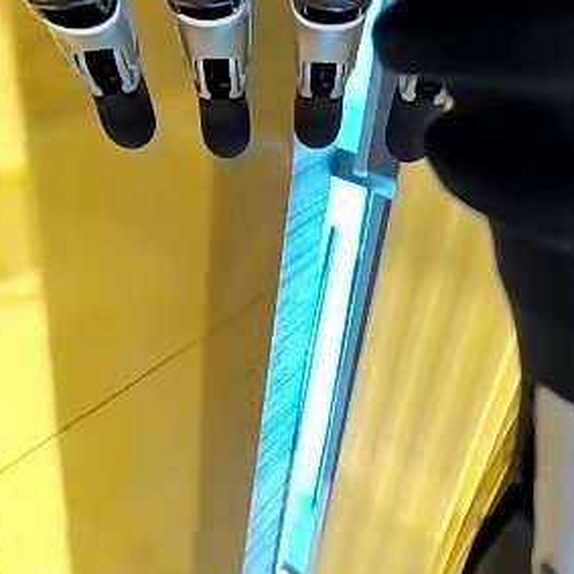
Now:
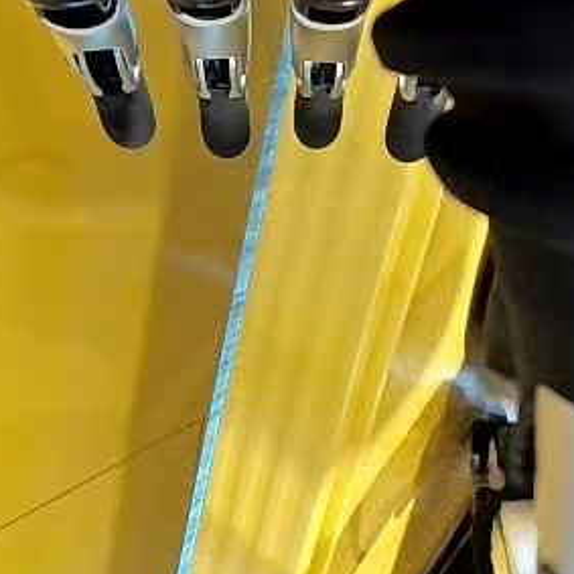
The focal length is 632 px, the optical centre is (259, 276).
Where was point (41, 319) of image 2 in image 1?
[110, 201]
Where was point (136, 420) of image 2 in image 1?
[210, 298]
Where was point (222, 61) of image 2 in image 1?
on the gripper
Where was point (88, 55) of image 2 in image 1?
on the gripper
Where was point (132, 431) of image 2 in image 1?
[207, 308]
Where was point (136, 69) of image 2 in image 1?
on the gripper
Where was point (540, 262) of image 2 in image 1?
on the gripper
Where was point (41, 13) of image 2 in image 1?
on the gripper
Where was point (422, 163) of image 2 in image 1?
on the gripper
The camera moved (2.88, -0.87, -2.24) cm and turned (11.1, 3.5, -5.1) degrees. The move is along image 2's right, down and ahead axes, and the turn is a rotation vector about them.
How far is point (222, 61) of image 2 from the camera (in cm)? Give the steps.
In image 1: it moves with the camera, so can't triangulate
Estimated depth ≈ 14.3 cm
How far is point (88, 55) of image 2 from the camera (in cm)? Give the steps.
In image 1: it moves with the camera, so can't triangulate
Estimated depth ≈ 13.1 cm
